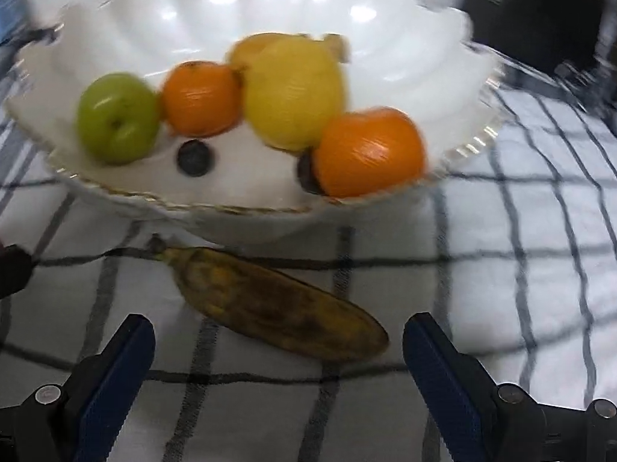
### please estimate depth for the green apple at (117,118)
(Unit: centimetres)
roughly 16.6 cm

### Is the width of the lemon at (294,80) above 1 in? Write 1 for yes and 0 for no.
1

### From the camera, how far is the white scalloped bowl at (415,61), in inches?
roughly 9.2 in

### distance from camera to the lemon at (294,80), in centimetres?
roughly 16.9 cm

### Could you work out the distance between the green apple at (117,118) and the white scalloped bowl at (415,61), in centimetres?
roughly 19.7 cm

